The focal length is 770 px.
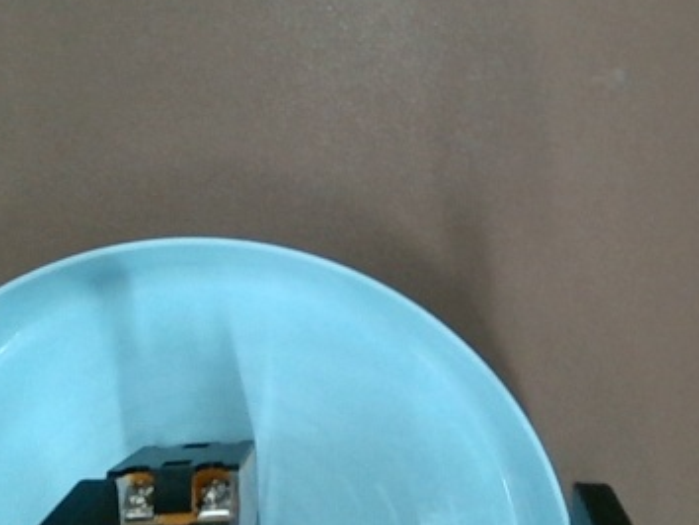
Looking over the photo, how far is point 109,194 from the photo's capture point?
0.202m

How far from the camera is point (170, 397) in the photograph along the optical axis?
0.202 meters

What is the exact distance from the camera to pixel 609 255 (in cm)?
20.4

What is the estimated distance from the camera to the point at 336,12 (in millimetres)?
199

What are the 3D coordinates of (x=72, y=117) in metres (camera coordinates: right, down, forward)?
(-0.071, -0.038, 0.200)

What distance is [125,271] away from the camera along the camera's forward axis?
0.628 feet

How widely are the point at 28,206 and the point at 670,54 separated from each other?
17.5cm

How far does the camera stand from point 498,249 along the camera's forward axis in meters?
0.204

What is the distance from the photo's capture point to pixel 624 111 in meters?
0.201

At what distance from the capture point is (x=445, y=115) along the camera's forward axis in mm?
201

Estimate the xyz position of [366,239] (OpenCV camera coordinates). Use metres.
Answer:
(0.005, -0.006, 0.203)

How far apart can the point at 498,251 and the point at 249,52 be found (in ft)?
0.276

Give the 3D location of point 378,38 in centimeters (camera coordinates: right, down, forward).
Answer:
(0.8, -5.9, 19.9)

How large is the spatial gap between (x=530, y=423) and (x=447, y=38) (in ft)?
0.334

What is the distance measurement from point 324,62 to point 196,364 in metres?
0.085

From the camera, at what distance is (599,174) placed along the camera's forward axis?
202mm

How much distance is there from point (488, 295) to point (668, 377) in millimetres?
56

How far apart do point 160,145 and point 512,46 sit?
96mm
